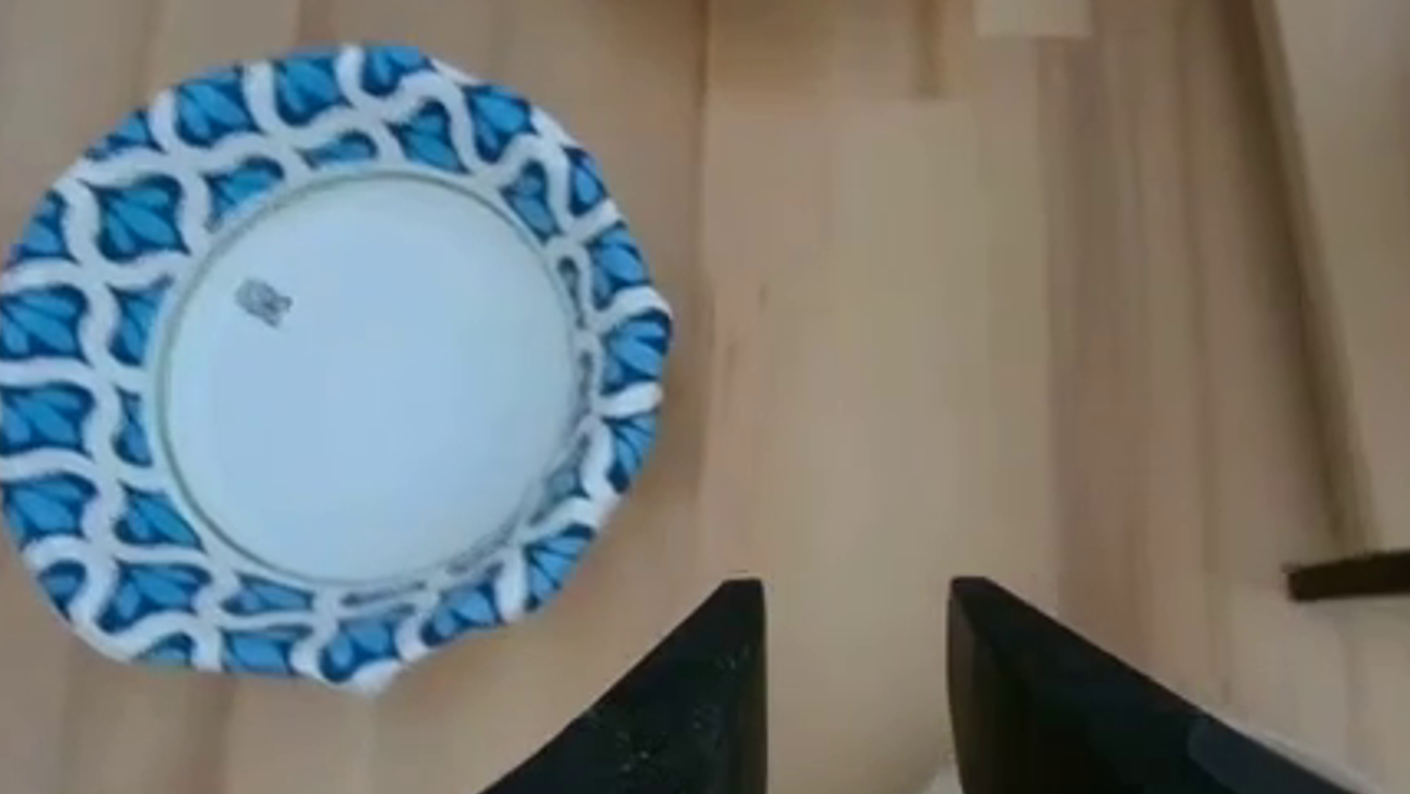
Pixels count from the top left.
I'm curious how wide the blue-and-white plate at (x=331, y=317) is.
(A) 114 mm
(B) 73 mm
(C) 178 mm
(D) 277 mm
C
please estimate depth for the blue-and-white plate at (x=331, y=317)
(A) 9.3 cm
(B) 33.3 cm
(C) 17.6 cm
B
